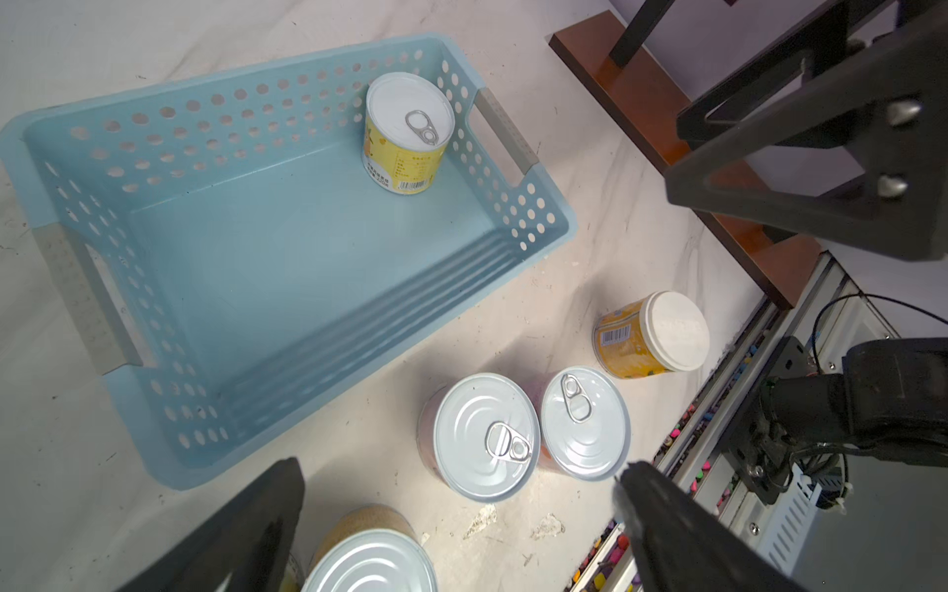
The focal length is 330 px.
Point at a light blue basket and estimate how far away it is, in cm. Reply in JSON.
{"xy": [248, 276], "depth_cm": 26.1}
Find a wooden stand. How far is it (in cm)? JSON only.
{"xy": [637, 93], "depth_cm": 48.2}
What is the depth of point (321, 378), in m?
0.255
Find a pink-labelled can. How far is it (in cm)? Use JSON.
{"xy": [577, 401], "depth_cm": 24.9}
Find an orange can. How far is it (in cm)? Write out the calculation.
Location: (653, 338)
Opposite edges: (645, 297), (655, 373)
Apparent size = √((655 − 645)² + (373 − 297)²) = 77 px
Physical size ≈ 6.2 cm
Depth = focal length × physical size / apparent size = 330 × 6.2 / 77 = 26.6 cm
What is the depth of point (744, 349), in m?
0.406
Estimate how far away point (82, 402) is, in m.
0.211
